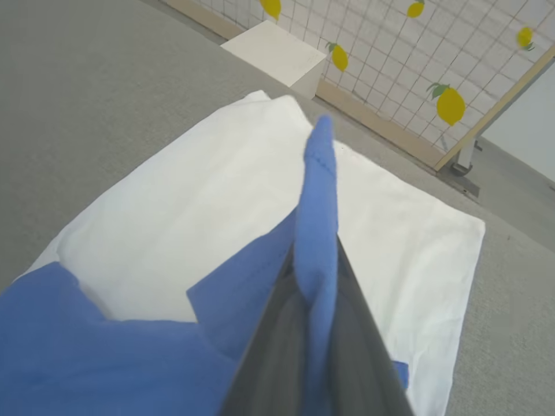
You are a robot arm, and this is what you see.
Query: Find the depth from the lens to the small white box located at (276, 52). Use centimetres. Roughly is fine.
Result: 80 centimetres
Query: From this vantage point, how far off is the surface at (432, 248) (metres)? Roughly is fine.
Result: 0.29 metres
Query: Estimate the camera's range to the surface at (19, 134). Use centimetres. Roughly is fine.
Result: 29 centimetres
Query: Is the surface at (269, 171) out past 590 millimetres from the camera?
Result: no
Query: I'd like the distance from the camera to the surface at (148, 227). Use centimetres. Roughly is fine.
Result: 26 centimetres
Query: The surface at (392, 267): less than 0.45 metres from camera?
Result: yes
